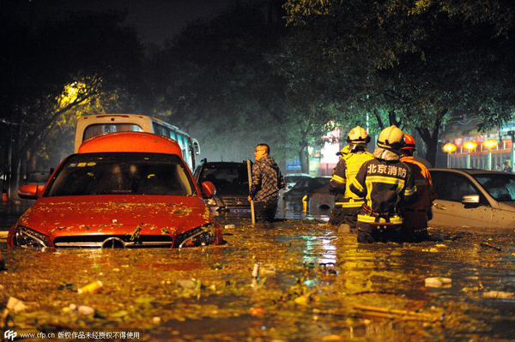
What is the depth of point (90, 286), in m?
5.61
